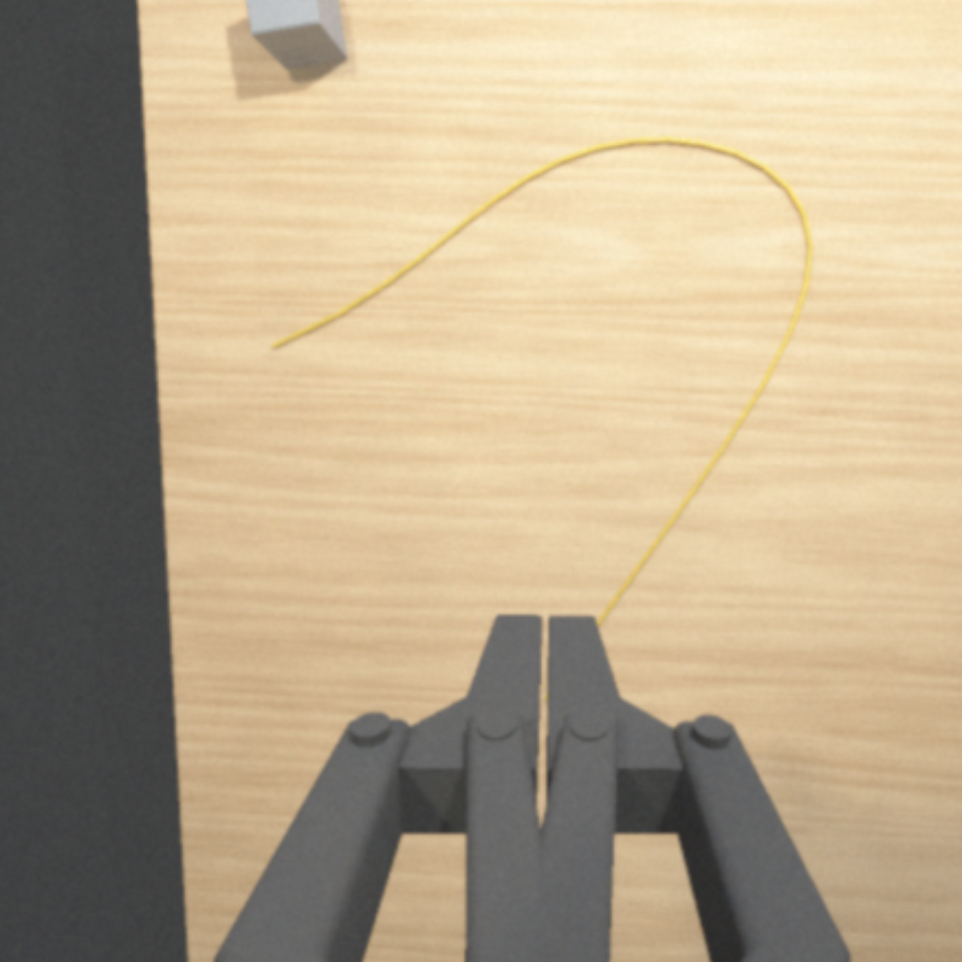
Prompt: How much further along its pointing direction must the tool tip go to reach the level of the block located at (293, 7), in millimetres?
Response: 256 mm.

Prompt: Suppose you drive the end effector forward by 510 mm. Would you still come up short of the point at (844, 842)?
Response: Nope.

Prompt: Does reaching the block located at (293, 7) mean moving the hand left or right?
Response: Left.

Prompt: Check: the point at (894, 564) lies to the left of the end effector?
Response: Nope.

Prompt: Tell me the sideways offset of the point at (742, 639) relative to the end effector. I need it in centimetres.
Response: 11.8 cm right.

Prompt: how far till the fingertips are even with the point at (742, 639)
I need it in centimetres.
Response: 23.9 cm.

